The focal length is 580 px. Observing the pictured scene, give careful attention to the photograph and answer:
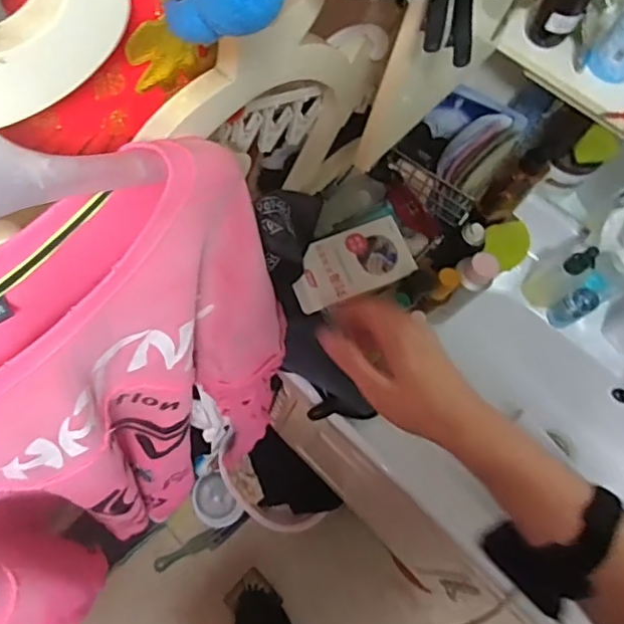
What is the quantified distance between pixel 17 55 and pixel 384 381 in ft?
1.163

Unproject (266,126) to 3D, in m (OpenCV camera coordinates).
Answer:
(-0.049, -0.192, 0.582)

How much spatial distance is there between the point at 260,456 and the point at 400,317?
90.6 cm

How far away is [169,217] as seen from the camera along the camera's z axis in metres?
0.352

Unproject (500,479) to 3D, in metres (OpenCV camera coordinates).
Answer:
(0.134, 0.120, 0.464)

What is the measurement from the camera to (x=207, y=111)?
39.1cm

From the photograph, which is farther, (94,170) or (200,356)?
(200,356)

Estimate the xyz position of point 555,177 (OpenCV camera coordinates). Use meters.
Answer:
(0.409, -0.237, 1.055)

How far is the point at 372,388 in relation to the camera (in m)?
0.491

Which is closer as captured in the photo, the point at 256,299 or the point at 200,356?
the point at 256,299

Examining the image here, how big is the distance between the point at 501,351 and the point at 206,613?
101.7cm

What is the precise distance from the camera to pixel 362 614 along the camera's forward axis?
1.506m

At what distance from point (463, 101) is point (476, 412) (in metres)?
0.535

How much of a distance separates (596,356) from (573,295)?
130 mm

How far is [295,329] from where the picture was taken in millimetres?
784

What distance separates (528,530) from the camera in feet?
1.524

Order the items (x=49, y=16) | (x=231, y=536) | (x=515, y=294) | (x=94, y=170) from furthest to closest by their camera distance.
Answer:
(x=231, y=536), (x=515, y=294), (x=94, y=170), (x=49, y=16)

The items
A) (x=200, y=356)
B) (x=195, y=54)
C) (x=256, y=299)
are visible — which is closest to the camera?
(x=195, y=54)

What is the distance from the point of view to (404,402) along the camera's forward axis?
18.95 inches

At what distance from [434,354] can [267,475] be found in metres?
0.937

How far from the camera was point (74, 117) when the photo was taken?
331 mm

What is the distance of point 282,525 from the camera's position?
4.552ft

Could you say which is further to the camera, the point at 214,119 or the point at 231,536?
the point at 231,536
